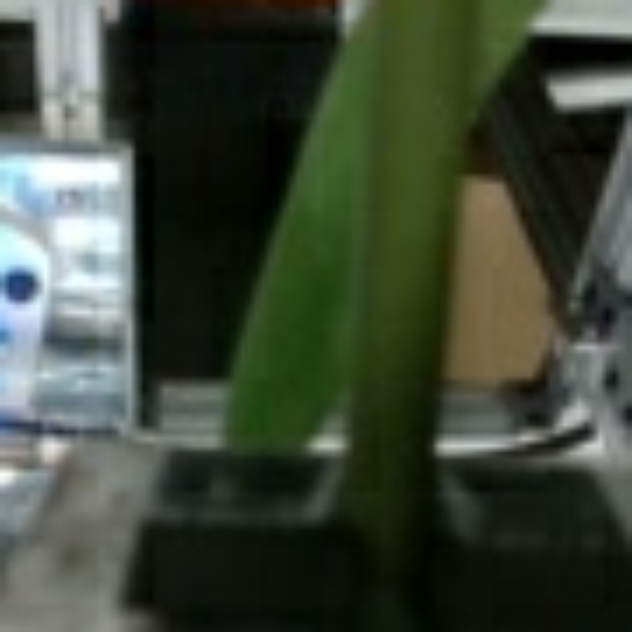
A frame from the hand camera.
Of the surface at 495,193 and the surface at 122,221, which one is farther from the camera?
the surface at 495,193
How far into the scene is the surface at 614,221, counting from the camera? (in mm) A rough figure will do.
about 545 mm
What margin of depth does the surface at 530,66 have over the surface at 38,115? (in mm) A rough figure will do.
about 555 mm
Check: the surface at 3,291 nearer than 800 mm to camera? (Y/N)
Y
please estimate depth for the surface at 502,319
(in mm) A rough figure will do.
about 1209 mm
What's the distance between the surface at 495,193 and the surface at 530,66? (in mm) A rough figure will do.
about 175 mm
